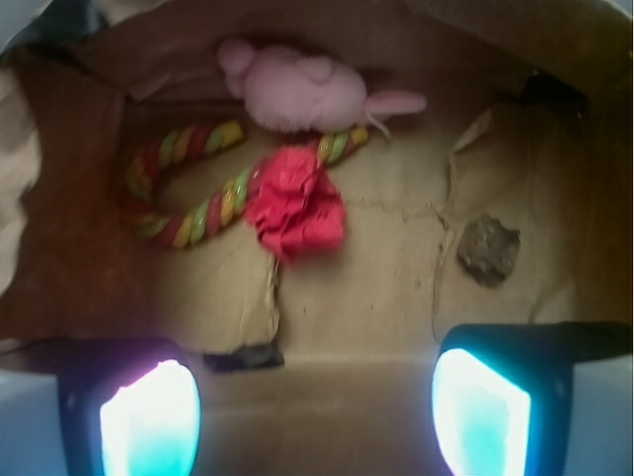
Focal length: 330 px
- Camera distance of the surface at (431, 156)? Report lengths in millimeters. A rough figure will do.
- approximately 200 mm
- Estimate how far from the lens the surface at (114, 290) is. Report lengths in millimeters. A rough figure will do.
- approximately 200 mm
- How far away does the surface at (160, 125) sit from the point where this was shot? Report lengths in millimeters. A rough figure will do.
- approximately 204 mm
- What distance is the surface at (372, 83) from the camera at? Report lengths in millimeters. A rough figure will do.
- approximately 195 mm
- What's the 3D distance the surface at (160, 125) to the surface at (431, 156)? Report lengths in millimeters. A rough figure will do.
- approximately 171 mm
- What's the length of the vector from the surface at (574, 188) to the surface at (372, 83)? Report lengths in millimeters. A rough figure will do.
- approximately 132 mm
- What is the direct line distance between the surface at (114, 290) and the surface at (140, 146)? Report lengths in millimeters. A rough figure will do.
- approximately 91 mm
- Depth of the surface at (432, 321) from the viewer? Report lengths in millimeters. A rough figure will do.
- approximately 202 mm
